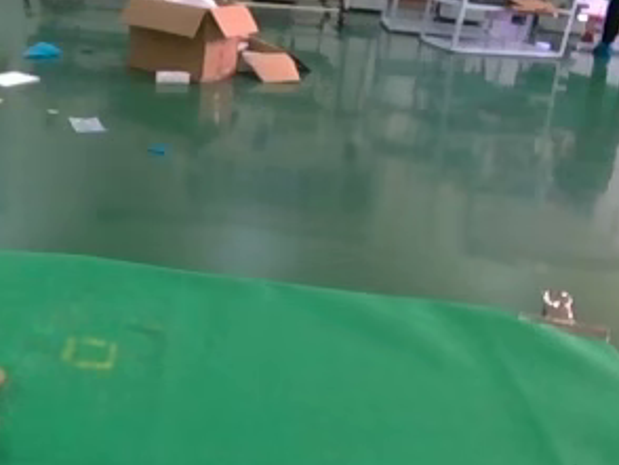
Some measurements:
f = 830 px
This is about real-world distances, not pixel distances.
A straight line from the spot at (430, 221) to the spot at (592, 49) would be 318 cm long.
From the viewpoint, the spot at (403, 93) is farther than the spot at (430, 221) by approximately 142 cm.
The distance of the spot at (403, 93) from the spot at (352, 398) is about 353 cm.
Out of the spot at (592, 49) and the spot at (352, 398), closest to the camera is the spot at (352, 398).
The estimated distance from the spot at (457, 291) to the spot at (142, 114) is 165 cm.
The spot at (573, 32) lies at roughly 529 cm from the camera.
